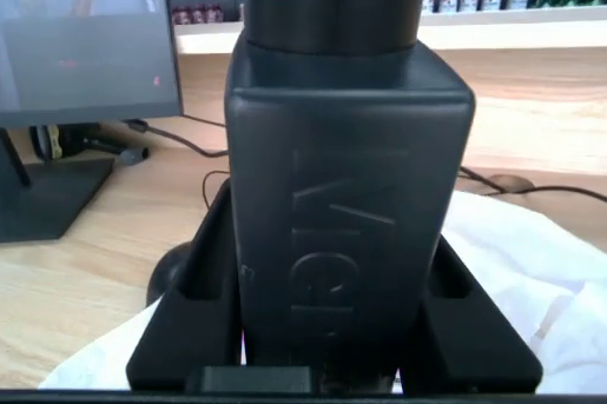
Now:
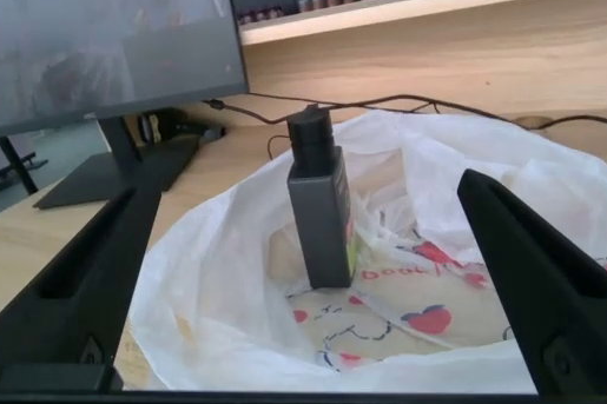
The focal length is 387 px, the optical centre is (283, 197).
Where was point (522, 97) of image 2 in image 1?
[499, 152]
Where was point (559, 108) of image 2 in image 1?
[534, 169]
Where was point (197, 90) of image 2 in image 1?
[113, 105]
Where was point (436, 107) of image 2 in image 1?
hidden
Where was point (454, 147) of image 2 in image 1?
[472, 241]
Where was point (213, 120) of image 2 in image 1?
[134, 137]
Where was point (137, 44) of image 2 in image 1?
[25, 32]
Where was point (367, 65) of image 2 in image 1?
hidden
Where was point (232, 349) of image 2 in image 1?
out of view
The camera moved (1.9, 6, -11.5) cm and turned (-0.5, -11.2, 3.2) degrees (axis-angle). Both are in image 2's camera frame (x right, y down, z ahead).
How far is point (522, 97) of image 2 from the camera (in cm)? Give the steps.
Same point in image 1: (499, 152)
Lens distortion: small
Corrected for the turn = (499, 152) rotated by (0.5, 11.2, -3.2) degrees = (609, 126)
Disparity in x = 609 − 522 = 87 px
Pixels from centre = 609 − 283 = 326 px
Depth = (focal length × move right − pixels from centre × move ahead) ÷ disparity = (387 × 1.9 − 326 × (-11.5)) ÷ 87 = (735.3 − (-3749)) ÷ 87 = 4484.3 ÷ 87 = 51.5 cm
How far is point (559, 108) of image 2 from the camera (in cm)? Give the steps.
Same point in image 1: (534, 169)
Lens distortion: small
Corrected for the turn = (534, 169) rotated by (0.5, 11.2, -3.2) degrees = (657, 142)
Disparity in x = 657 − 559 = 98 px
Pixels from centre = 657 − 283 = 374 px
Depth = (focal length × move right − pixels from centre × move ahead) ÷ disparity = (387 × 1.9 − 374 × (-11.5)) ÷ 98 = (735.3 − (-4301)) ÷ 98 = 5036.3 ÷ 98 = 51.4 cm
